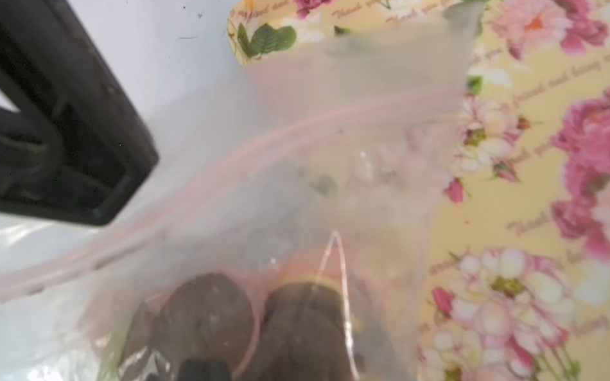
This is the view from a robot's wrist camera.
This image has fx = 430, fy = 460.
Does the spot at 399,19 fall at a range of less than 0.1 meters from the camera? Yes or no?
No

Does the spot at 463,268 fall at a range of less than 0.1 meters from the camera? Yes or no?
No

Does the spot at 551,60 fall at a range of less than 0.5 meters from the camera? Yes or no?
Yes

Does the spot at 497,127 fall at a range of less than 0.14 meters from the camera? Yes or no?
No

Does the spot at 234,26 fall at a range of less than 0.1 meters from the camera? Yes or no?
No

